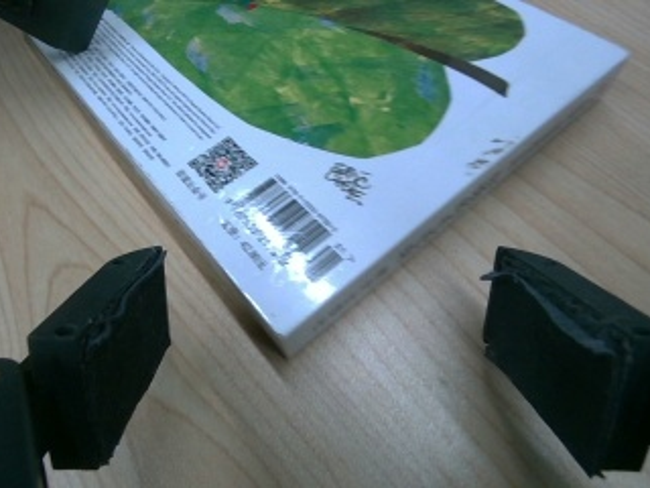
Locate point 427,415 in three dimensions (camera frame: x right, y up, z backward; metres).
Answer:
(0.023, -0.039, -0.103)

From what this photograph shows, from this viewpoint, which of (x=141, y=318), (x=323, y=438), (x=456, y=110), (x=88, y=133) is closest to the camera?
(x=141, y=318)

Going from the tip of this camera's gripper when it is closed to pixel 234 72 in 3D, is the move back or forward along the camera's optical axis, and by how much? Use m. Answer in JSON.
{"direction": "forward", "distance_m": 0.024}

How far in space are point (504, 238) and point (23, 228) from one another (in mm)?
142

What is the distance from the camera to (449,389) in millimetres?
105

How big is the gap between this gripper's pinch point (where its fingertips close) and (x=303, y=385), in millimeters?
29

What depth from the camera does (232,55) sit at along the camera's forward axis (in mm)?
140

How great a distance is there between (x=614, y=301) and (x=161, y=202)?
0.347 ft

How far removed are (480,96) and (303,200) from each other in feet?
0.20

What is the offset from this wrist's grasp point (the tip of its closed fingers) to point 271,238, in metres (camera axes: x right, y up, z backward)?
(-0.013, 0.008, 0.004)

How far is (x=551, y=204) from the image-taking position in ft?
0.42

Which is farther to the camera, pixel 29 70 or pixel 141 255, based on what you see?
pixel 29 70

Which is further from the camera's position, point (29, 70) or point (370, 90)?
point (29, 70)

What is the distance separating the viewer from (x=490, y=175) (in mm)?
122

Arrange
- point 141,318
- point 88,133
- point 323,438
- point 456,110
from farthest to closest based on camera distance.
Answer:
point 88,133, point 456,110, point 323,438, point 141,318

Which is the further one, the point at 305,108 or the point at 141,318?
the point at 305,108

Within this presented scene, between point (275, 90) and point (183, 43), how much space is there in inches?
1.61

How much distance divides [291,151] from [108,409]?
80mm

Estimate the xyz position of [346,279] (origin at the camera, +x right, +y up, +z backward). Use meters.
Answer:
(0.005, -0.008, -0.103)

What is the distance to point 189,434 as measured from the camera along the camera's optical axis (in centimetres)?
10.1

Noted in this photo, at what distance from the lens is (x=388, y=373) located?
0.11 metres

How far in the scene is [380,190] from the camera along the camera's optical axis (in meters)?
0.12

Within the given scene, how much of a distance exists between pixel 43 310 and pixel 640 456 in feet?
0.44

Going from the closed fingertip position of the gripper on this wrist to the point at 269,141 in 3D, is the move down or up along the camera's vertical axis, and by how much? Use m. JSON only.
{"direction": "up", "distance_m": 0.035}

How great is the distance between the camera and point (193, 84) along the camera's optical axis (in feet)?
0.45

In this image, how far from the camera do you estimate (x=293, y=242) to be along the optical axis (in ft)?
0.35

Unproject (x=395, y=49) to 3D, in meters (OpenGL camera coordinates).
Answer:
(0.021, 0.060, -0.139)
